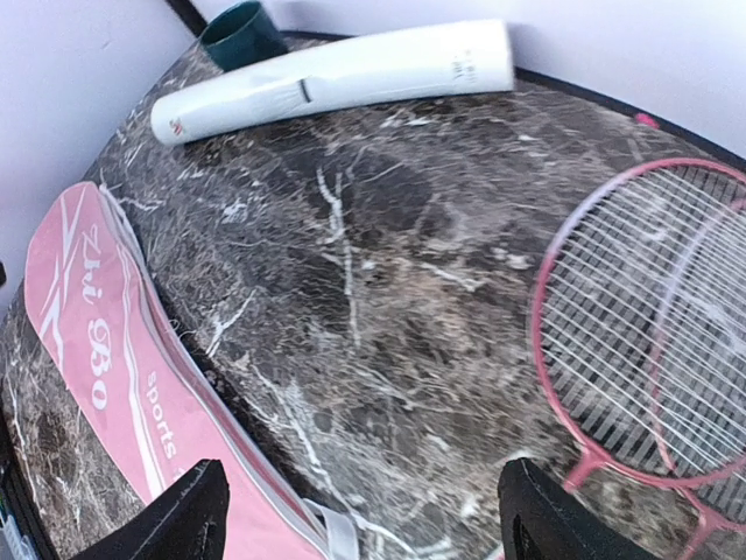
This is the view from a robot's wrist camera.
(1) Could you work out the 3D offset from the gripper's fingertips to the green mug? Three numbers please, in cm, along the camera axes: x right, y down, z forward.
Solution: -13.2, -31.7, 27.5
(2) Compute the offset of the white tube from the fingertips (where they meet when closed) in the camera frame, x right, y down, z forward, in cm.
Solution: 7.1, -23.0, 18.9
